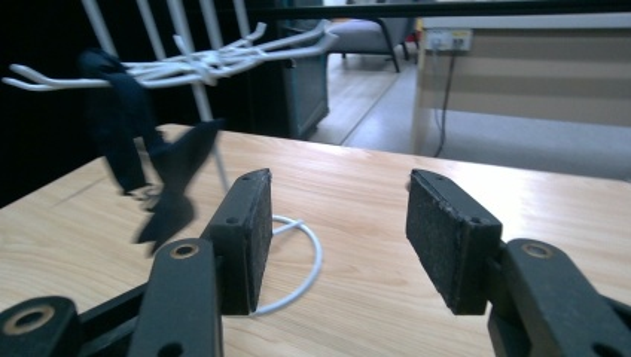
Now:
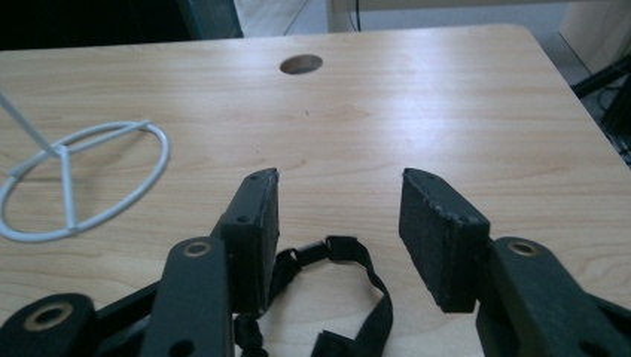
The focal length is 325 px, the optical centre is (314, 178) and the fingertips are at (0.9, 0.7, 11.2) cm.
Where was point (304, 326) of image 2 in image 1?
out of view
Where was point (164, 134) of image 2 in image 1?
[314, 236]
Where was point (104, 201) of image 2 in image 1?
[272, 290]
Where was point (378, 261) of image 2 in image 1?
out of view
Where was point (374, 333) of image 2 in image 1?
out of view
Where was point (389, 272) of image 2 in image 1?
out of view
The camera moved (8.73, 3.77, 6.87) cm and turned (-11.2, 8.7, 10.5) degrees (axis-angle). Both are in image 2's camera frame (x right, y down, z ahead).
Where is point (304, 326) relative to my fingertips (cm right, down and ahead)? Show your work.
Same point in image 1: out of view, so can't triangulate
Depth by eye ≈ 16.3 cm
Right of the camera = (x - centre x) * depth / focal length = (304 - 314) * 16.3 / 325 = -0.5 cm
Down from the camera = (y - centre y) * depth / focal length = (326 - 178) * 16.3 / 325 = 7.4 cm
Offset = (right, down, depth) - fingertips = (-0.5, 7.4, 16.3) - (0.9, 0.7, 11.2) = (-1.4, 6.7, 5.1) cm
Is that point where the fingertips would close? no
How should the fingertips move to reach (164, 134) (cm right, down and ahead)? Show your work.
Same point in image 1: (314, 236)
Lens distortion: small
Without the rotation = (314, 236) rotated by (11.2, -8.7, -10.5) degrees = (270, 176)
Shift in x = 270 - 164 = 106 px
Pixels from centre = 270 - 314 = -44 px
Depth = (focal length * move right - pixels from centre * move ahead) / shift = (325 * 8.73 - (-44) * 6.87) / 106 = (2837.25 - (-302.28)) / 106 = 3139.53 / 106 = 29.6 cm
Right of the camera = (x - centre x) * depth / focal length = (164 - 314) * 29.6 / 325 = -13.7 cm
Down from the camera = (y - centre y) * depth / focal length = (134 - 178) * 29.6 / 325 = -4.0 cm
Offset = (right, down, depth) - fingertips = (-13.7, -4.0, 29.6) - (0.9, 0.7, 11.2) = (-14.6, -4.7, 18.4) cm
Is that point where the fingertips would close? no
